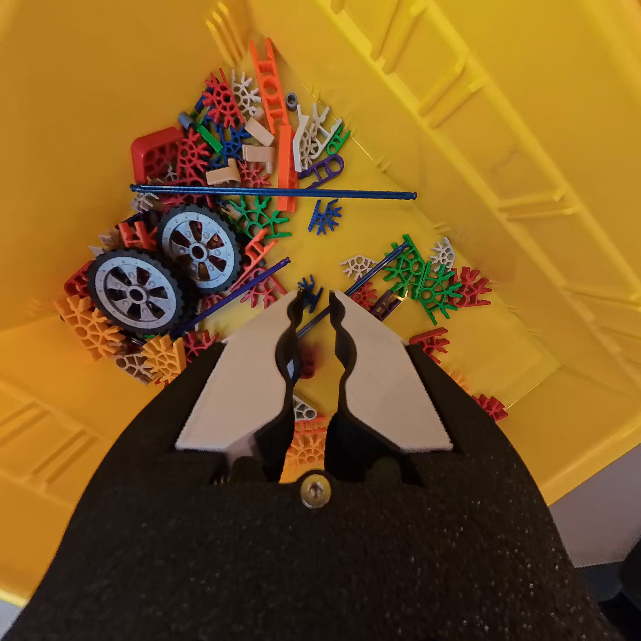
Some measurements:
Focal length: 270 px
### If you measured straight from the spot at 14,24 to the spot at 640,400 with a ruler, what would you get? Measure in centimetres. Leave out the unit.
28

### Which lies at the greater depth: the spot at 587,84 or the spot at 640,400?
spot at 640,400

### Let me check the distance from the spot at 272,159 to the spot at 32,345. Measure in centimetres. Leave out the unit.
15

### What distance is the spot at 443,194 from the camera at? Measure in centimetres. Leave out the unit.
12

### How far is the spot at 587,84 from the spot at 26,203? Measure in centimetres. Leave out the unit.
17

